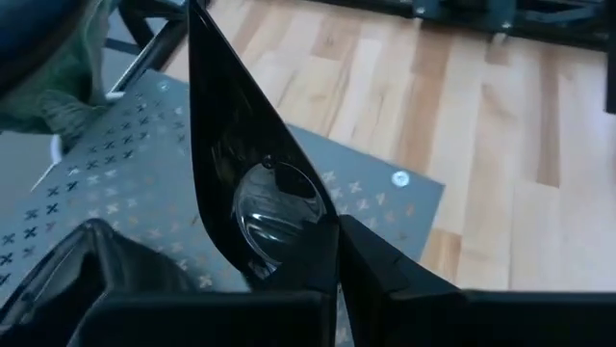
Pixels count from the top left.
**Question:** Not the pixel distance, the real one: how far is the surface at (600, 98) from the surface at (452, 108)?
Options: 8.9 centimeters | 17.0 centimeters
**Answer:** 17.0 centimeters

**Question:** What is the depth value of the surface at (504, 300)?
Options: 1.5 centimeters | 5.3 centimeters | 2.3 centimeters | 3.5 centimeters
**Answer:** 3.5 centimeters

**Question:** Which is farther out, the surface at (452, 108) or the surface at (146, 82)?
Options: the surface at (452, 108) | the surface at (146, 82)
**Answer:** the surface at (452, 108)

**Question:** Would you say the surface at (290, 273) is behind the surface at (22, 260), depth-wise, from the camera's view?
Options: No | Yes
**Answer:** No

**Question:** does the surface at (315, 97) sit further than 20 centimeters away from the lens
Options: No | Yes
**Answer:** Yes

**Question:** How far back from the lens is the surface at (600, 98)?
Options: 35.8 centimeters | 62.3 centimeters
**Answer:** 35.8 centimeters

